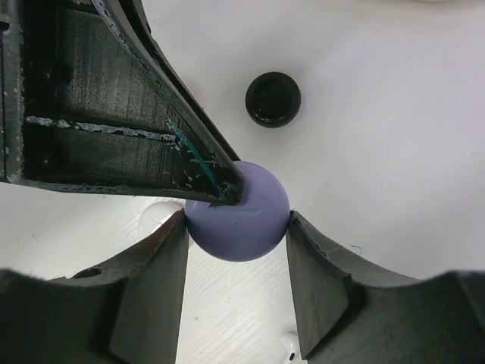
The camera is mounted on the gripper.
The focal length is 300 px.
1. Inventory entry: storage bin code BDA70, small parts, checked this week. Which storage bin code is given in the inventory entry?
The storage bin code is BDA70.
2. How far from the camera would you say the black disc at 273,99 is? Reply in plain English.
From where the picture was taken, the black disc at 273,99 is about 25.4 cm away.
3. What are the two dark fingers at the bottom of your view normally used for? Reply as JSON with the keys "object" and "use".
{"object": "gripper fingers", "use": "grasping and holding objects"}
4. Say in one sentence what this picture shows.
A dark two-fingered gripper is at a smooth, rounded purple object, with a worn black plastic structure in front of it and a pale surface behind.
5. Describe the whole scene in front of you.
Your two dark gripper fingers are on either side of a rounded purple object above a whitish surface. A scuffed black plastic structure with ribs comes in from the upper left and partly covers the purple object. A round black item and a few small white items are also on the surface.
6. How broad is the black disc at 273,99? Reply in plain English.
To fit around the black disc at 273,99, the fingers should spread 4.8 cm.
